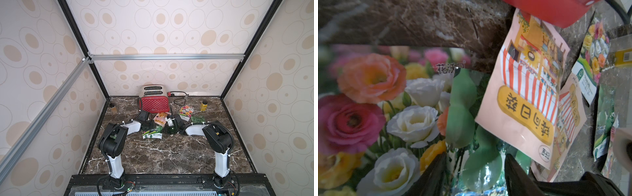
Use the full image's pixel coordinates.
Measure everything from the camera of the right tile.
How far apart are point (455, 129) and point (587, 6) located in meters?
0.192

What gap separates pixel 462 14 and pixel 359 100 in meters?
0.102

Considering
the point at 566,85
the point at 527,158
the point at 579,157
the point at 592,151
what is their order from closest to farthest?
the point at 527,158 → the point at 566,85 → the point at 579,157 → the point at 592,151

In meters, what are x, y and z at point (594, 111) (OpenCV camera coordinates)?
(0.289, 0.031, 0.264)

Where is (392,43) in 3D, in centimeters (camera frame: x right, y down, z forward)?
(-5.8, -3.7, 7.9)

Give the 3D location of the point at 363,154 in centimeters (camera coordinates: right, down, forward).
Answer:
(-7.4, 3.6, 7.4)

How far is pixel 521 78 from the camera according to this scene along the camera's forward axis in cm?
10.7

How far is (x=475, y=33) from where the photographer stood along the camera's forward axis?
0.356 ft

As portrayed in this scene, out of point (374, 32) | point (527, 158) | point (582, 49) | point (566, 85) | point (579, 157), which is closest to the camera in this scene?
point (374, 32)

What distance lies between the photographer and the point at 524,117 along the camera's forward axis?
0.329ft

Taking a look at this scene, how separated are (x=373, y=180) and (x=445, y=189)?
0.051 meters

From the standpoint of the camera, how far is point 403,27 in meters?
0.081

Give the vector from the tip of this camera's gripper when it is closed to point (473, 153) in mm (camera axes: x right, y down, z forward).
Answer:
(-1, -7, -3)

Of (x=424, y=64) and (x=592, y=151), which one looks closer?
(x=424, y=64)

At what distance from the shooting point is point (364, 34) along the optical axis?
7.2cm

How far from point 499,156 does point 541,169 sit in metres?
0.113

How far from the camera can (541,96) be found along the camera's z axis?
0.118 metres

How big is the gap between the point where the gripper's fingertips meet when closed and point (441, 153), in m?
0.029

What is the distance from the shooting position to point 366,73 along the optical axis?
73mm

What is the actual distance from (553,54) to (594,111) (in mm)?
228

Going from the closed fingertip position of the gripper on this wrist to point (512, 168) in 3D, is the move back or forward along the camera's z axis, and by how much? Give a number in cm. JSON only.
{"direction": "back", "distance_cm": 1.9}

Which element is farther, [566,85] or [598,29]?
[598,29]

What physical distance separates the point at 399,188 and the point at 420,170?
16 millimetres

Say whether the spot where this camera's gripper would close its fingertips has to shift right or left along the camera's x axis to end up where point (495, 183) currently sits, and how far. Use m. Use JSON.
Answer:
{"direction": "right", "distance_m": 0.019}

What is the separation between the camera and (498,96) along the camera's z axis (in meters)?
0.091

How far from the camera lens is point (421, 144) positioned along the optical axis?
0.090 m

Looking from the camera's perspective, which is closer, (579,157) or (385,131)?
(385,131)
